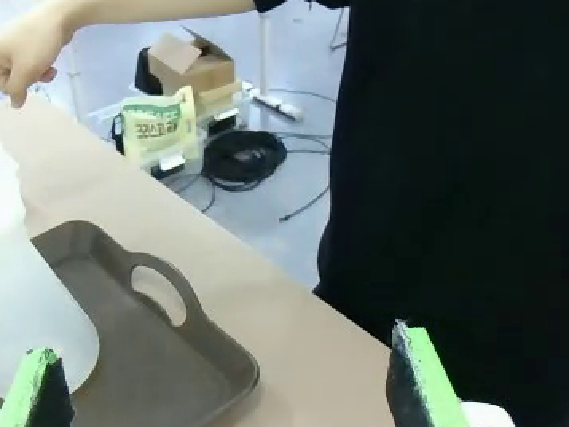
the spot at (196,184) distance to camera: 217.5 centimetres
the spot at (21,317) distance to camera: 37.1 centimetres
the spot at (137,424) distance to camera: 41.0 centimetres
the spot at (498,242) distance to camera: 41.6 centimetres
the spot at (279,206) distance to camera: 207.3 centimetres
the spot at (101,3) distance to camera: 48.8 centimetres
